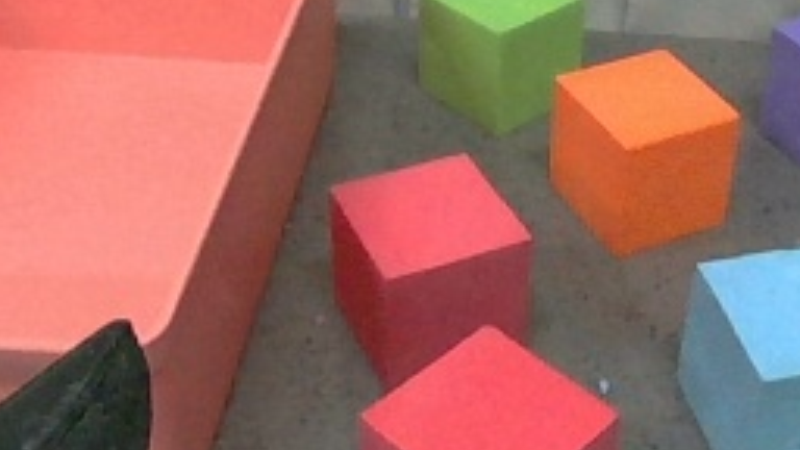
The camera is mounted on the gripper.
[request] How far is the orange block @ 648,142 away from the plain blue block @ 792,351?
[reply] I get 13.1 cm.
[request] what depth is the plain blue block @ 792,351 at
[reply] Roughly 42.5 cm.
[request] For a two-finger grasp, how wide is the orange block @ 648,142?
[reply] Somewhere near 9.2 cm.
